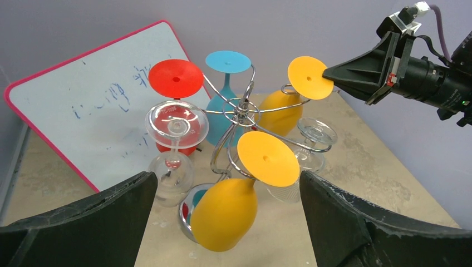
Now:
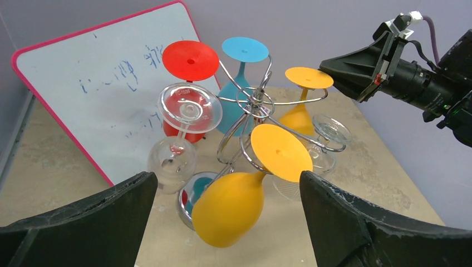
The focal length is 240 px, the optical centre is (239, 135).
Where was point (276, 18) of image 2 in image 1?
[259, 27]
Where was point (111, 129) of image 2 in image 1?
[107, 151]
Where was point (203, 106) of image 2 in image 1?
[190, 121]
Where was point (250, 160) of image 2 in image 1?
[238, 169]
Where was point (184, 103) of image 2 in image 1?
[171, 120]
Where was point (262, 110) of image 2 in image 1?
[249, 119]
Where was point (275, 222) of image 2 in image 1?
[277, 227]
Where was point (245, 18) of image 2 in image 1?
[229, 30]
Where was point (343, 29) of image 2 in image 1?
[326, 31]
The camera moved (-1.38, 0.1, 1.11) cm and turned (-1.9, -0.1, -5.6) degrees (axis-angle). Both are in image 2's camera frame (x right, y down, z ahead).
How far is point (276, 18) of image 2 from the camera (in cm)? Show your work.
In image 1: (259, 27)
Lens distortion: small
Corrected for the turn = (259, 27) rotated by (1.9, 0.1, 5.6) degrees = (271, 20)
Shift in x = 271 - 276 = -5 px, too small to triangulate
Depth ≈ 72.4 cm
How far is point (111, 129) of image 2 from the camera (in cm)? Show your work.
In image 1: (107, 151)
Lens distortion: small
Corrected for the turn = (107, 151) rotated by (1.9, 0.1, 5.6) degrees = (107, 130)
Shift in x = 107 - 111 = -4 px, too small to triangulate
Depth ≈ 45.9 cm
